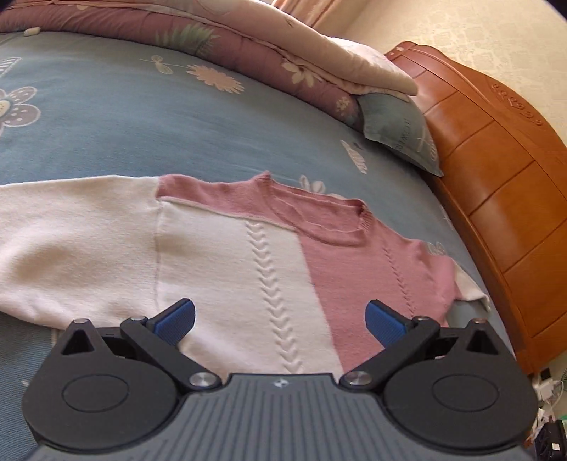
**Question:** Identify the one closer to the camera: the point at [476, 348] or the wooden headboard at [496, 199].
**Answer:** The point at [476, 348].

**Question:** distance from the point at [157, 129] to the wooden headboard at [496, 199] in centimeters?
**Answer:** ~104.3 cm.

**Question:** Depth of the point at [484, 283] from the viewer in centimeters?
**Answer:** ~71.3 cm.

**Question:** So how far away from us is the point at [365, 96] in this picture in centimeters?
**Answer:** ~80.6 cm.

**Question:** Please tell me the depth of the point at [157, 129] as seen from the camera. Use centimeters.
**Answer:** ~30.2 cm.

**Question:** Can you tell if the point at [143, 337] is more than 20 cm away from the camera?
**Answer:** No.

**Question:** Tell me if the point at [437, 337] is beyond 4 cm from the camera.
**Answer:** Yes.

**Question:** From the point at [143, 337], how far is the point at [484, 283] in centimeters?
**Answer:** ~100.0 cm.

